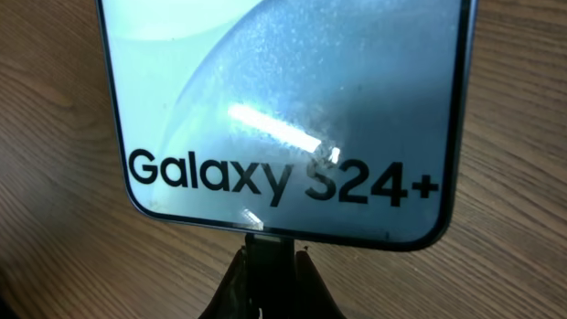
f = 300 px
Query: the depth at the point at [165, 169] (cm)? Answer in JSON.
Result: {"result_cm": 6.5}
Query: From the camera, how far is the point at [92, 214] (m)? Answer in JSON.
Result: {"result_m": 0.294}
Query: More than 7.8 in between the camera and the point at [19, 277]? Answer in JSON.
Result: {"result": true}
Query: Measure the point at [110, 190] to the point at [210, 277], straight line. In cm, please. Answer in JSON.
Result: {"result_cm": 13.6}
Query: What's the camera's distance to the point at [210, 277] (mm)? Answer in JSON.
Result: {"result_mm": 253}
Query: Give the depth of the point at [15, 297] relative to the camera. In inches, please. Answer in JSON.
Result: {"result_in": 11.9}
